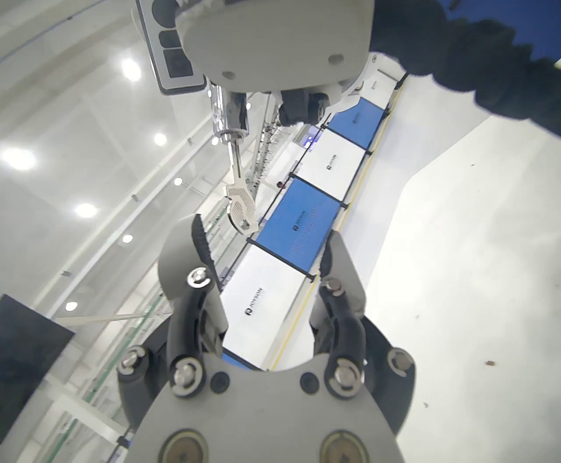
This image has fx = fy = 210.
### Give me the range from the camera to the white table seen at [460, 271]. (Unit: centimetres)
31.3

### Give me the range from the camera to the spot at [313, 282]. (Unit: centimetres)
301.4

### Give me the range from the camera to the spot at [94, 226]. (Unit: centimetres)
372.2

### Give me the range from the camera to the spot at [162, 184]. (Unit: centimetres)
440.4

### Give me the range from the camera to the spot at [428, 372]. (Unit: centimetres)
26.9

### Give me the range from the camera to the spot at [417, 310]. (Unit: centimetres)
35.0

